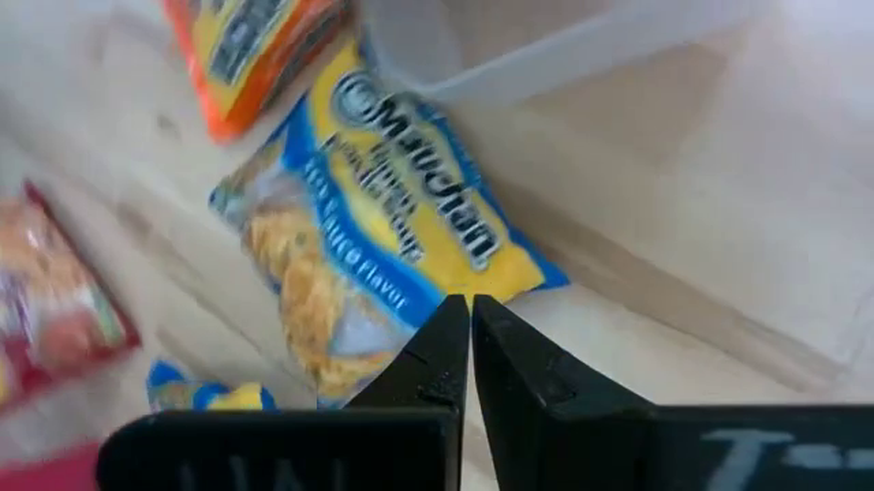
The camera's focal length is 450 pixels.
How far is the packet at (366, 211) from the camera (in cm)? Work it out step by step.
Physical span: about 10.2 cm
Endpoints: (262, 269), (469, 156)
Span in pixels = sqrt((469 - 262)^2 + (269 - 156)^2) = 236 px
Distance from the camera = focal length * physical span / span in pixels = 450 * 10.2 / 236 = 19.4 cm
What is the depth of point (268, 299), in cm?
24.2
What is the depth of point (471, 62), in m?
0.187
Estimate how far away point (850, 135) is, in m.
0.142
